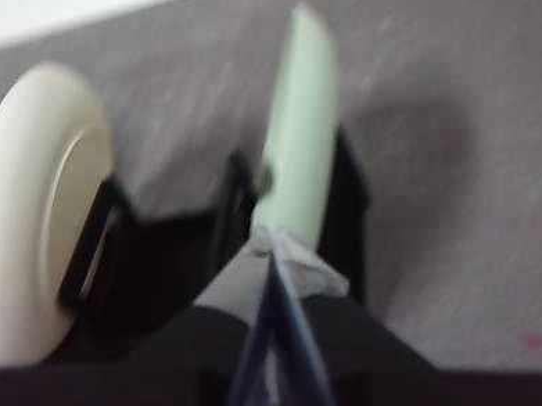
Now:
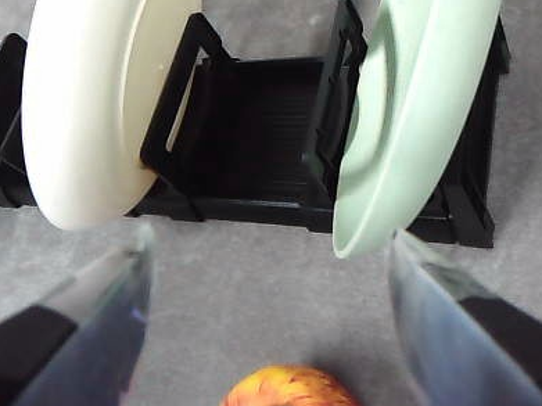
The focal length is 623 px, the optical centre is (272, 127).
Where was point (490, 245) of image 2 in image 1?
hidden
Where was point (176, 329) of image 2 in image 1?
out of view
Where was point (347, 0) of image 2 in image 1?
[238, 154]
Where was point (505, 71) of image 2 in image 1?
[368, 205]
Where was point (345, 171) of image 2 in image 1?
hidden
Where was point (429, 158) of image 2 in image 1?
[306, 230]
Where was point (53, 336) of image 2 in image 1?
on the gripper
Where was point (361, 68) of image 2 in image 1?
[254, 213]
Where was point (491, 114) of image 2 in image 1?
[363, 238]
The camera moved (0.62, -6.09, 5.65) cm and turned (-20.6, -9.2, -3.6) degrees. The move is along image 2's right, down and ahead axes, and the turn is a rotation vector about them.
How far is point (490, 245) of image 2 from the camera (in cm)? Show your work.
Same point in image 1: hidden, so can't triangulate
Depth by eye ~ 31.1 cm
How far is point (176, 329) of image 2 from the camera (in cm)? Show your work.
Same point in image 1: out of view, so can't triangulate
Depth by eye ~ 36.9 cm
